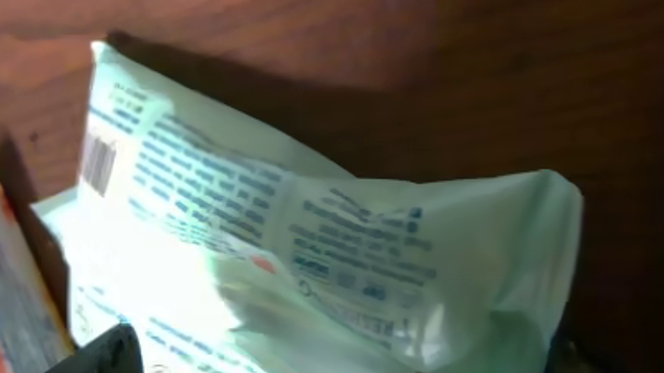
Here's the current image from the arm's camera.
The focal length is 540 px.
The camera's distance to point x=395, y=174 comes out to 10.9 cm.
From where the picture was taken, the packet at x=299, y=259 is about 10.5 cm away.
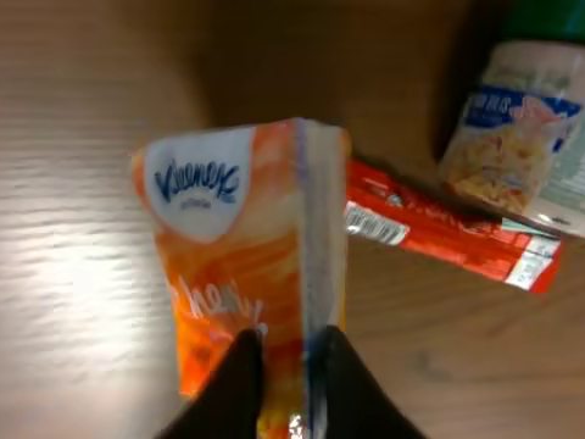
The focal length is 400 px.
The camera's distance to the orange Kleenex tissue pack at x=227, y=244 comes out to 9.1 cm.
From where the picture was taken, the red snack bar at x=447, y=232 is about 20.2 cm away.
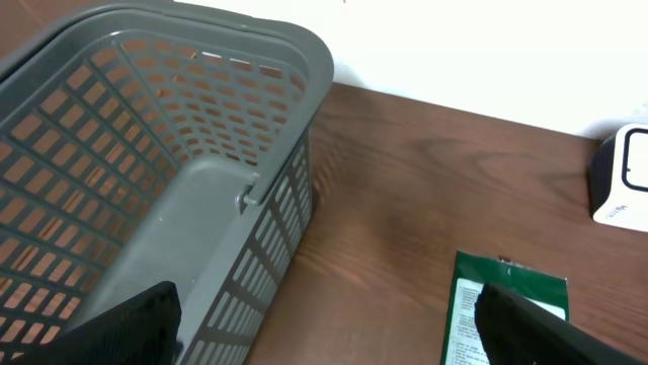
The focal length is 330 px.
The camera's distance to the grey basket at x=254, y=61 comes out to 32.3 cm.
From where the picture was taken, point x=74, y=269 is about 39.6 cm away.
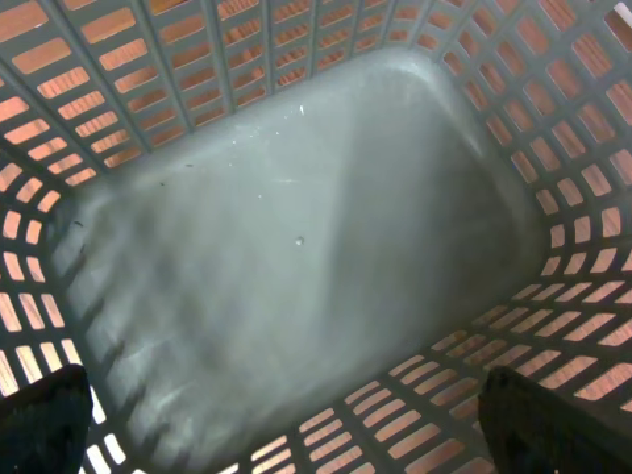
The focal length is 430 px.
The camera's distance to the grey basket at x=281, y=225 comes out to 30.5 cm.
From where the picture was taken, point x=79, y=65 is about 20.6 cm away.
